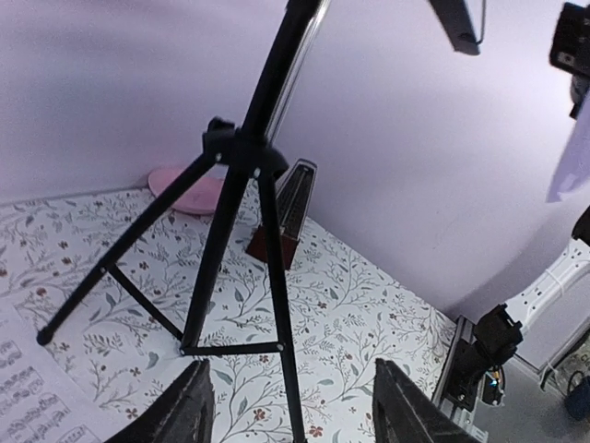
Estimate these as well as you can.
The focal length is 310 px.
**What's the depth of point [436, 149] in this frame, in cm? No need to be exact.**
68 cm

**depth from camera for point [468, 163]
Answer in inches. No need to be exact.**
25 in

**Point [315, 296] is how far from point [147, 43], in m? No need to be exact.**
0.59 m

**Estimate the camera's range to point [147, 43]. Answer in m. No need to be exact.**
0.51 m

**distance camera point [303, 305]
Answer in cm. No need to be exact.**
53 cm

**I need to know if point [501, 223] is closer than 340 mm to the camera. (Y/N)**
N

